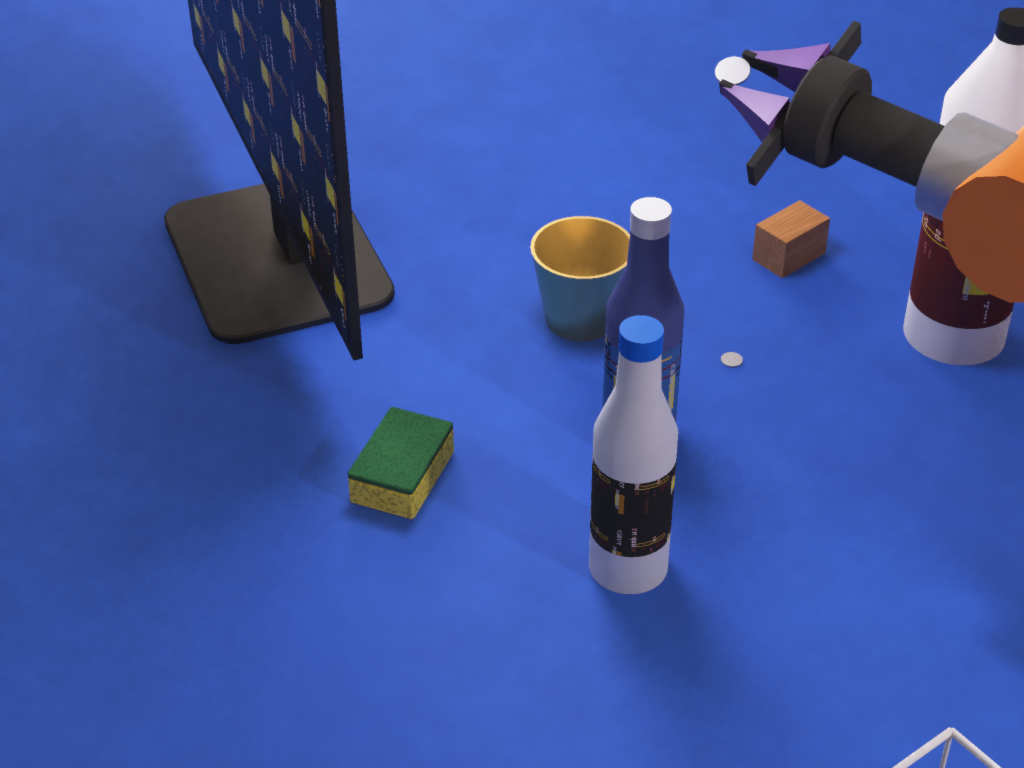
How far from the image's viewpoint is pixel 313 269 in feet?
4.833

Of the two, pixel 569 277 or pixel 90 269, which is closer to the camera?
pixel 569 277

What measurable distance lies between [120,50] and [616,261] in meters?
0.683

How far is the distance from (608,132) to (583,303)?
34.5 centimetres

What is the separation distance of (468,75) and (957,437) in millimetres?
701

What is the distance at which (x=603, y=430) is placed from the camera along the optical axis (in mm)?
1253

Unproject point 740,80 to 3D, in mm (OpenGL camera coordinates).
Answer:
(152, 203, -1194)

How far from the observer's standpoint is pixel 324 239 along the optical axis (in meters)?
1.399

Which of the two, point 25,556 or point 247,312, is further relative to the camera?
point 247,312

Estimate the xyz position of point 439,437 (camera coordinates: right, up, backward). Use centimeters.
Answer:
(-5.8, -4.2, -141.9)

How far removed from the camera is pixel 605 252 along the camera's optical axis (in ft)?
5.160

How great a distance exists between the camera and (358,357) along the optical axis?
1.412m

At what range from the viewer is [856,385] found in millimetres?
1515

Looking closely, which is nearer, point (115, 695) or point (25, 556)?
point (115, 695)

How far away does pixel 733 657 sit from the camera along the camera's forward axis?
4.232 ft

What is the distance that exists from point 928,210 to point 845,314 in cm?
46.5

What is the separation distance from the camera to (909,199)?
5.644 ft
